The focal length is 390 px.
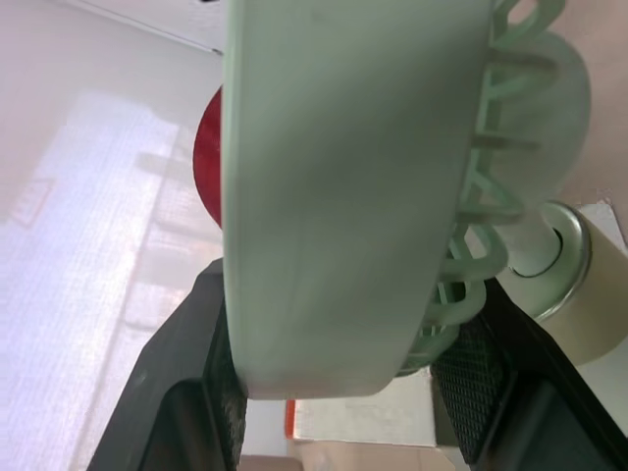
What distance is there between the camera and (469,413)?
0.068 m

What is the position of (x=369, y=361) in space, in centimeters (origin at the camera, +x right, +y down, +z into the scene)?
(0.9, 2.1, 6.4)

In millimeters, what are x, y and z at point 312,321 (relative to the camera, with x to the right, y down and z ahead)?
(-1, 13, 58)

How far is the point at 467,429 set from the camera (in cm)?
6.8

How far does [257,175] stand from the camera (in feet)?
0.198

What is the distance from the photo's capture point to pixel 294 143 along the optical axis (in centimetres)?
6.0

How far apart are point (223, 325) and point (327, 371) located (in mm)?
19

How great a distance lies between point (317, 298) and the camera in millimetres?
57

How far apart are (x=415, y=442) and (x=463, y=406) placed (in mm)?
179

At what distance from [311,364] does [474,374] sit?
0.029 m

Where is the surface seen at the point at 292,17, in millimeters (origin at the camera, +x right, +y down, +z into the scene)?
(-3, -32, 57)

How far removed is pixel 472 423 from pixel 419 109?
55 mm

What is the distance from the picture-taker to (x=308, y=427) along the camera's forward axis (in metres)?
0.239

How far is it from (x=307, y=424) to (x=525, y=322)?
20.7 cm

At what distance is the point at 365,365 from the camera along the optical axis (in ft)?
0.212

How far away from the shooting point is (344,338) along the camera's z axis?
6.0 cm

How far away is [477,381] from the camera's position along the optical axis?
0.066m
